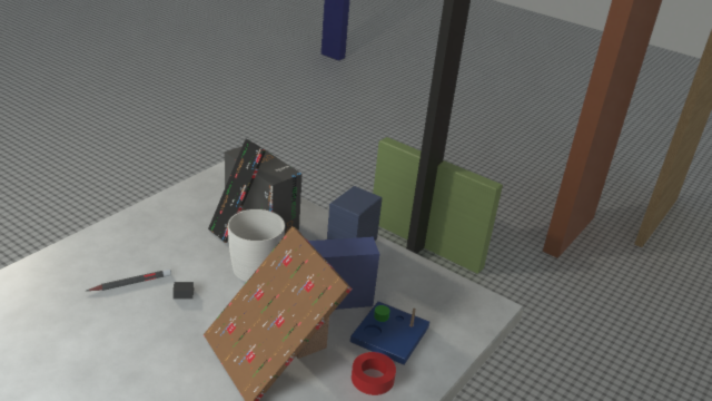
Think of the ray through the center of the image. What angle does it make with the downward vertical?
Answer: Around 58°
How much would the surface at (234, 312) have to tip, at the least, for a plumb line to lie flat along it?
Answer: Around 43°
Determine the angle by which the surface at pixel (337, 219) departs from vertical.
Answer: Around 0°
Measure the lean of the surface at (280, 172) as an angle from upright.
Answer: Around 90°
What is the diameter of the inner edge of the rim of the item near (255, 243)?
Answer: Around 7.7 cm
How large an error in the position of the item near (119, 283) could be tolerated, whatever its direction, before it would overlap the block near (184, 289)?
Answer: Around 3.0 cm
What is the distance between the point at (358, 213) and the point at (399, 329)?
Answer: Around 19.0 cm
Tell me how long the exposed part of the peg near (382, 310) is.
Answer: Around 1.2 cm
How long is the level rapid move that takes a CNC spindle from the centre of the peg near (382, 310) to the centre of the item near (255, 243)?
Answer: Around 20.7 cm
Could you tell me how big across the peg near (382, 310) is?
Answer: Around 2.1 cm
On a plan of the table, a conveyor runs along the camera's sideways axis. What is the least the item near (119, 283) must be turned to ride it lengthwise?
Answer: Around 27°
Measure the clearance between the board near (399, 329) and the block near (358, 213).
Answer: Around 11.0 cm
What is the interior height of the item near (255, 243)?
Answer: Around 7.2 cm
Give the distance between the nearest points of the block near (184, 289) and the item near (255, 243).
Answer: Around 6.2 cm
